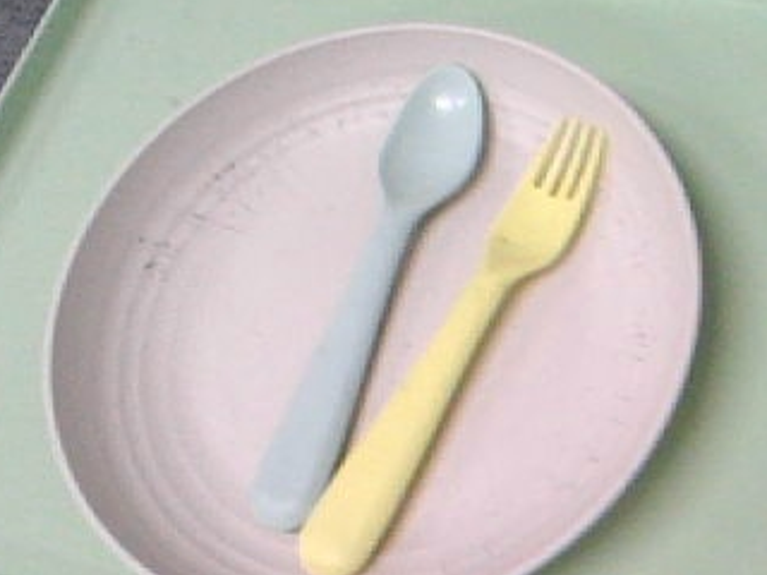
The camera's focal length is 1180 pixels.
(1) With fingers that open to 40 centimeters, is the plate @ (566,430) too wide for the gripper to close around it? Answer yes or no.
Solution: No
(2) Would the plate @ (566,430) have to shift to the right or to the left to be centred horizontally in the shot?
Solution: Left
